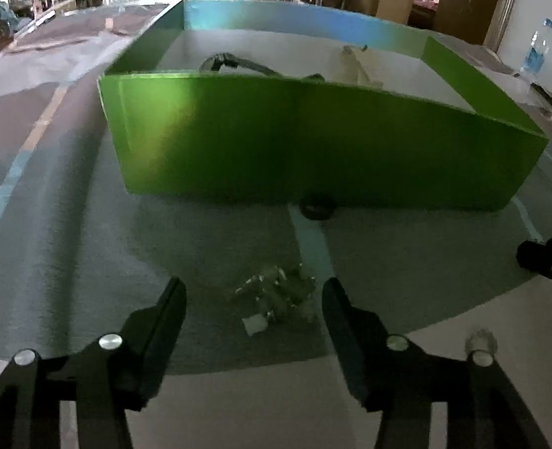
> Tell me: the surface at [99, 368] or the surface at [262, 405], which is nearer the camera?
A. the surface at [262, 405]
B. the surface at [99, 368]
B
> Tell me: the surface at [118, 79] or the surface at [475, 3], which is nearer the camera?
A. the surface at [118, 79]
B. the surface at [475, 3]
A
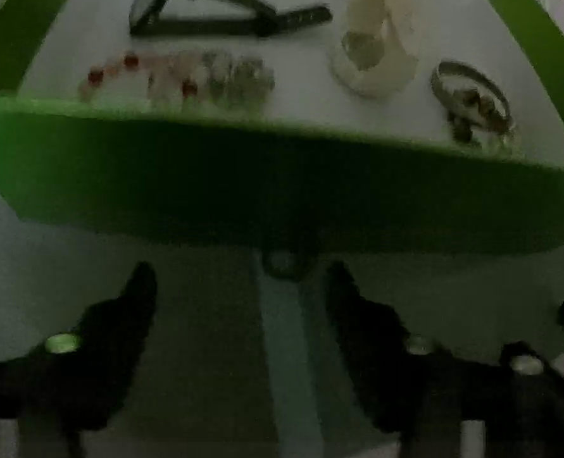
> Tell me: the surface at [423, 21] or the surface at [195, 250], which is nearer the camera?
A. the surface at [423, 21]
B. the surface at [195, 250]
B
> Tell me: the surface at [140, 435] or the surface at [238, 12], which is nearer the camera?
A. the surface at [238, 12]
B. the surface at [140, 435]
B
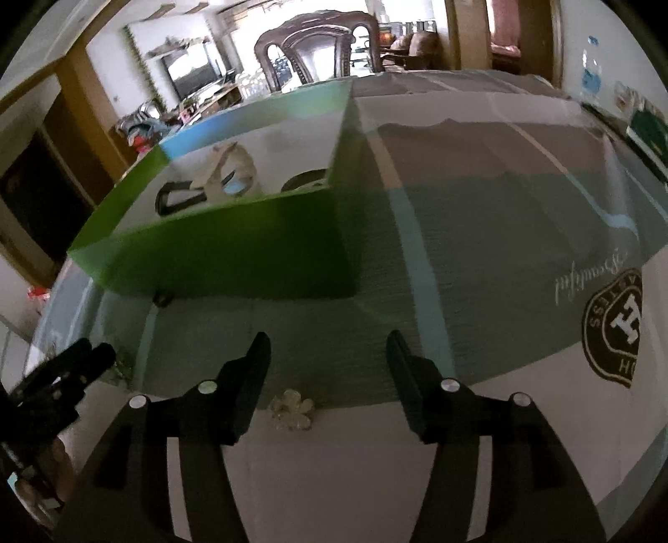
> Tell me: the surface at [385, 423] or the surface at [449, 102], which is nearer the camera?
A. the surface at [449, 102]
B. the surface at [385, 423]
B
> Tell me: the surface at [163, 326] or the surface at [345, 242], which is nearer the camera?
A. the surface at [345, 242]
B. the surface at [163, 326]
A
